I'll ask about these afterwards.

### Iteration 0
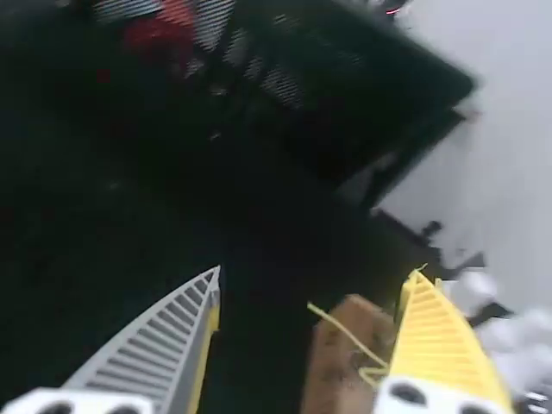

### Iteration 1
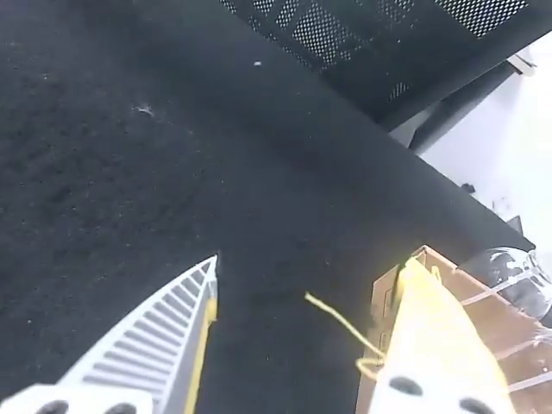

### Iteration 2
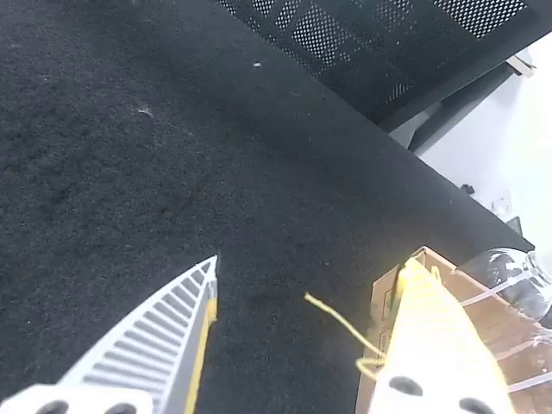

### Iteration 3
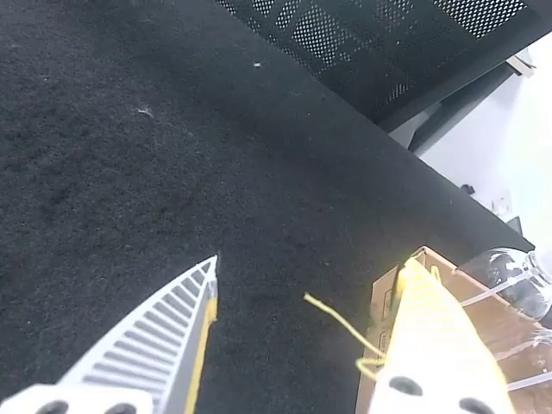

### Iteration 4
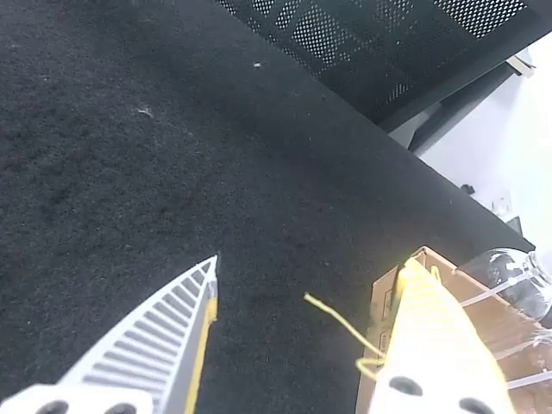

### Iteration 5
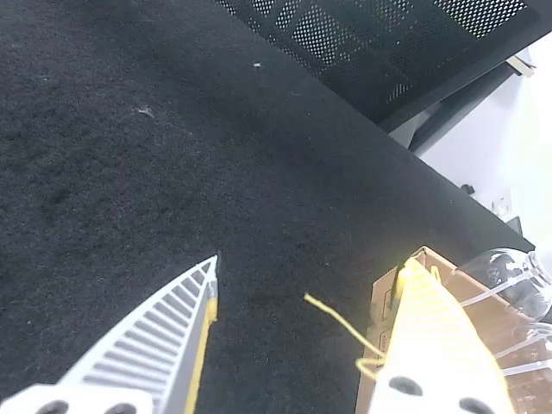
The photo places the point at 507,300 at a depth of 20 cm.
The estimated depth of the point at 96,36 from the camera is 29 cm.
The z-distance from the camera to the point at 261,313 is 22 cm.
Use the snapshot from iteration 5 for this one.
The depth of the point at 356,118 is 41 cm.
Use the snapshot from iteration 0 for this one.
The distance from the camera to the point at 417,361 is 9 cm.
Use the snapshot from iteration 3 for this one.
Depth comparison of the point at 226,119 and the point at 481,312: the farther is the point at 226,119.
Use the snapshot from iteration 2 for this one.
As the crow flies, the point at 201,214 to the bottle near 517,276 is 18 cm.
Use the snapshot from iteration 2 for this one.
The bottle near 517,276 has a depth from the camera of 20 cm.
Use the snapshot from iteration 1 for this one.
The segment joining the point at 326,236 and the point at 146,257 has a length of 13 cm.
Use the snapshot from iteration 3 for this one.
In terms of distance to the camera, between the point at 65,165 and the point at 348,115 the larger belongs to the point at 348,115.
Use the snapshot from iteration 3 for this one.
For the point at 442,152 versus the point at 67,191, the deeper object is the point at 442,152.
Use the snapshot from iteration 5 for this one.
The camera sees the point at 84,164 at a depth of 23 cm.
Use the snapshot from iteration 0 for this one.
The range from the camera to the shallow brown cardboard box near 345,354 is 25 cm.
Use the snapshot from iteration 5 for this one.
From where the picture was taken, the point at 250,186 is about 28 cm away.
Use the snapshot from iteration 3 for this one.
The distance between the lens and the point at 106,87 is 27 cm.
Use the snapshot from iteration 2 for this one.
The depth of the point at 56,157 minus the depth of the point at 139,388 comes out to 14 cm.
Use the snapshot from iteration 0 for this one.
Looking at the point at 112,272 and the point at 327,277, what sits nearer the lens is the point at 112,272.
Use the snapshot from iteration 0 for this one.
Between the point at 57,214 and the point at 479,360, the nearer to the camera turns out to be the point at 479,360.
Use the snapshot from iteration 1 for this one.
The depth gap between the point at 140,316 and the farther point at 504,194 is 149 cm.
